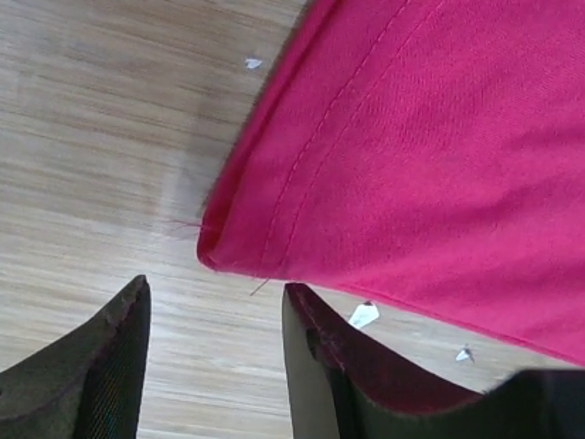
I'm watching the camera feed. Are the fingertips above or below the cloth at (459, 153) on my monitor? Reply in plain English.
The fingertips appear below the cloth at (459, 153) in the camera image.

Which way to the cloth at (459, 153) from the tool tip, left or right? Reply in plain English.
Aligning the TCP with the cloth at (459, 153) requires a shift to the right.

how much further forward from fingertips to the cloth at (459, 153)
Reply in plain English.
The gripper's remaining advance to be level with the cloth at (459, 153) is 25 millimeters.

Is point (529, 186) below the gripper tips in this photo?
No.

